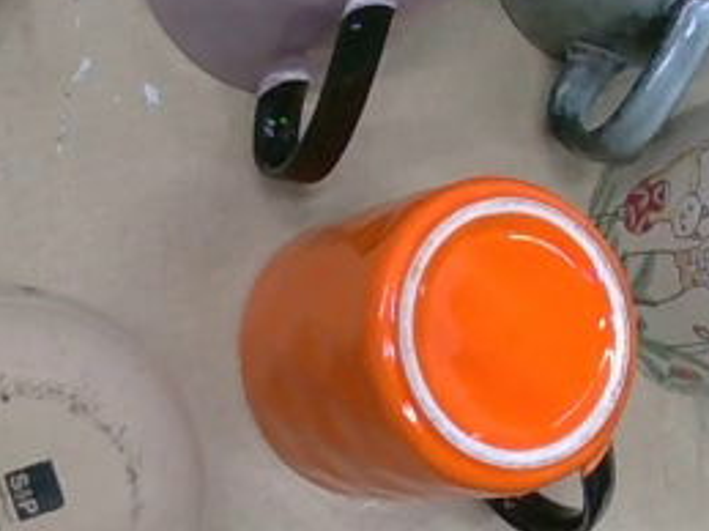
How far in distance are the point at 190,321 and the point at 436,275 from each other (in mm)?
92

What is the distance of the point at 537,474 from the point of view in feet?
0.980

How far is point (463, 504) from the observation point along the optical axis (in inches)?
15.16

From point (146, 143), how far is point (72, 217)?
0.033 meters

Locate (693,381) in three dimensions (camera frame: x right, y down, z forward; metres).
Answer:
(0.119, 0.042, 0.419)

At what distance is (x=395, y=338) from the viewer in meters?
0.288

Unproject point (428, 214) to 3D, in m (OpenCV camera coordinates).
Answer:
(0.018, -0.012, 0.299)

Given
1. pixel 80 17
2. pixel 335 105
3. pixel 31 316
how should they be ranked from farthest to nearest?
pixel 80 17 → pixel 335 105 → pixel 31 316

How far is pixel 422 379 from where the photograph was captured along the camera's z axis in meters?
0.290

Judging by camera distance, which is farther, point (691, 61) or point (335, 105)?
point (691, 61)

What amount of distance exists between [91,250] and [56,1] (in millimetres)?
74

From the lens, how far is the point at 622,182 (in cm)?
40.6

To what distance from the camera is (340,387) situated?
0.303 m

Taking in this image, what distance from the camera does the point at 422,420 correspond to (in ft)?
0.944

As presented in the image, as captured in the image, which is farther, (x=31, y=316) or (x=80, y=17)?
(x=80, y=17)

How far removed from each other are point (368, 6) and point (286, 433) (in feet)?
0.402

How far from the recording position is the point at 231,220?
1.196 ft

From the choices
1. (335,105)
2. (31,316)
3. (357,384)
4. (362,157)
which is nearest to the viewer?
(31,316)

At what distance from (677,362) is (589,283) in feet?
0.361

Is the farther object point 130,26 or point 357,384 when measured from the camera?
point 130,26

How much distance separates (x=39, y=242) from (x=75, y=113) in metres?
0.040

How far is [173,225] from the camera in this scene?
356 millimetres

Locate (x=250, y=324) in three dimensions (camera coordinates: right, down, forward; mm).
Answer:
(-32, 18, 354)
